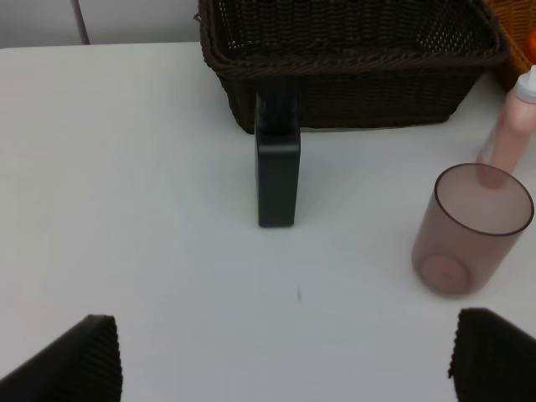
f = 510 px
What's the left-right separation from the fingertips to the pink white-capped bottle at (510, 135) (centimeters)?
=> It comes to 20.8 cm to the right.
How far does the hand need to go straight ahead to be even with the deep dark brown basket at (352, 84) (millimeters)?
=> 389 mm along the approach axis.
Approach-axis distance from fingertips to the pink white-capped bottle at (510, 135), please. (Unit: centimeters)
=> Roughly 33.5 cm ahead of the tips.
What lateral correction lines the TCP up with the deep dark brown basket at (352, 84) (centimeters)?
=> From here, 7.4 cm to the right.
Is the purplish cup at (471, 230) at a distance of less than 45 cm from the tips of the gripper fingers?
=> yes
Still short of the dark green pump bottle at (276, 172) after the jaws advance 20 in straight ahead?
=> no
